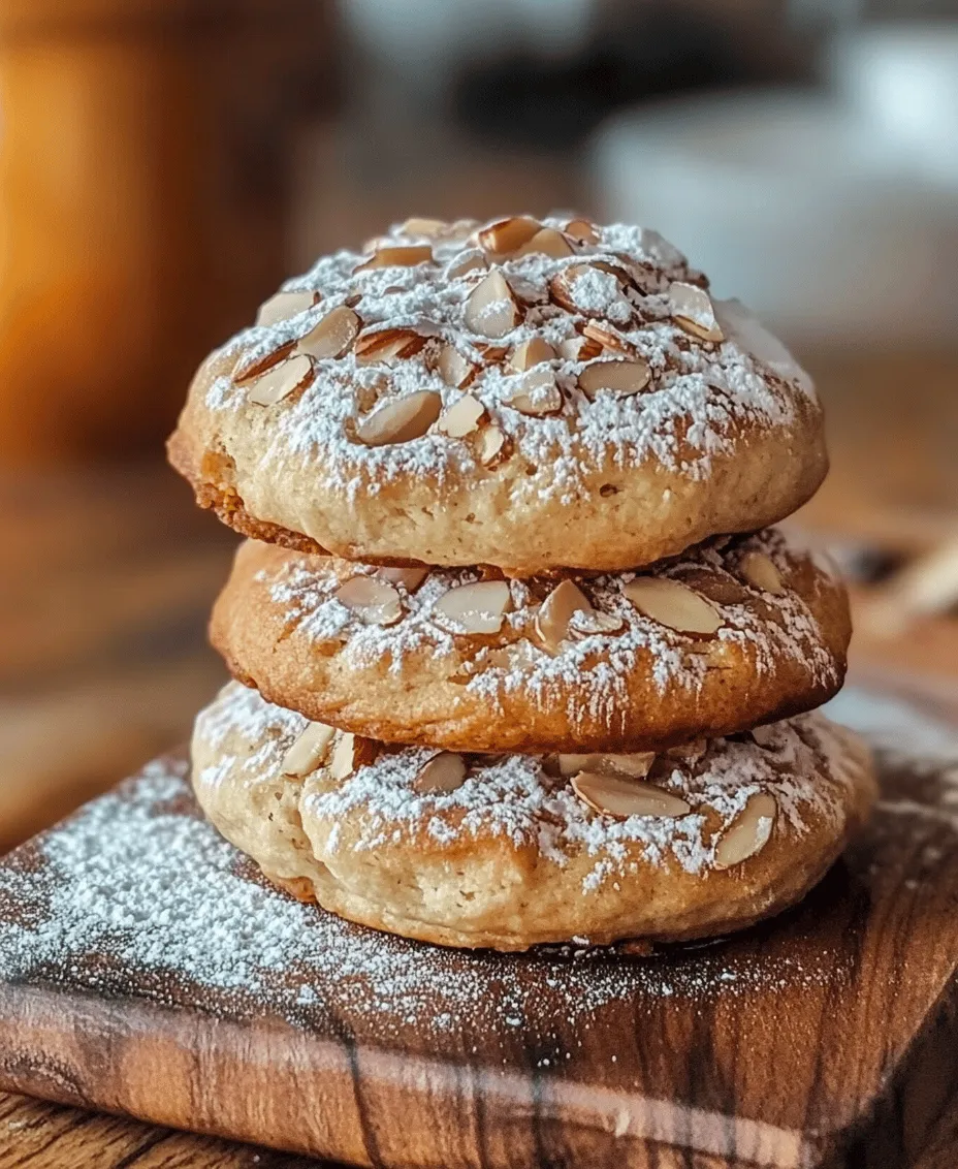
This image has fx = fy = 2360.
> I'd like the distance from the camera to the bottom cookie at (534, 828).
27.2cm
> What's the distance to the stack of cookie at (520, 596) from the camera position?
27.2cm
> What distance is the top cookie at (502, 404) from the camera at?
26.7cm
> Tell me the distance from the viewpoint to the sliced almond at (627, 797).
27.6cm
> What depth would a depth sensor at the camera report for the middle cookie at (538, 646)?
26.8cm
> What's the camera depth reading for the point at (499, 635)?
26.9cm
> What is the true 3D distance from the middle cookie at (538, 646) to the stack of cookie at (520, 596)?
0.7cm
